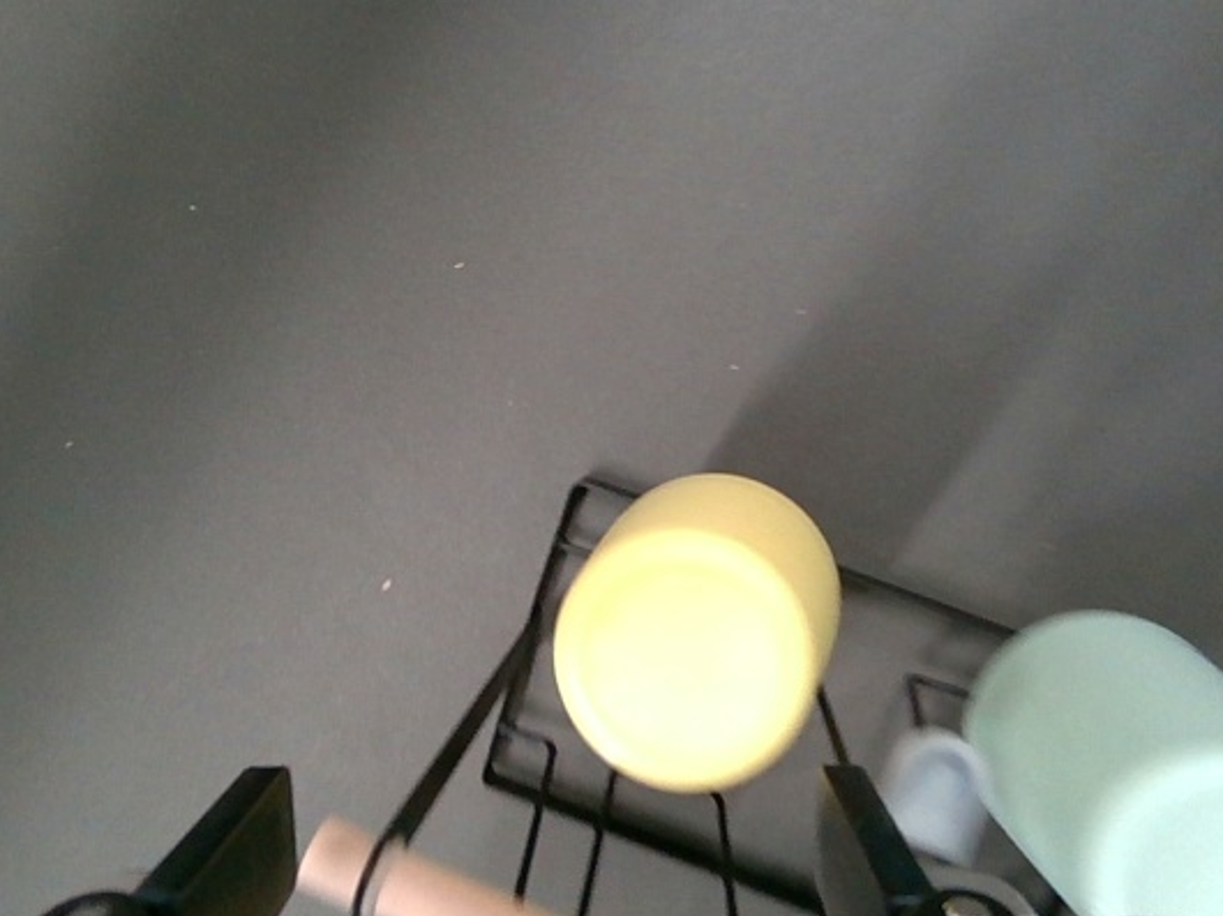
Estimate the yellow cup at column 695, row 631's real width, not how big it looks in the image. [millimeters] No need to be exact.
About 54 mm

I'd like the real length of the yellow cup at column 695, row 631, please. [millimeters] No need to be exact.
About 76 mm

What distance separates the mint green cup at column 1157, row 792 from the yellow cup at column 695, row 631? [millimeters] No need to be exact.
About 100 mm

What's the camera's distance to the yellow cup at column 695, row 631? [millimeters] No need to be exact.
About 181 mm

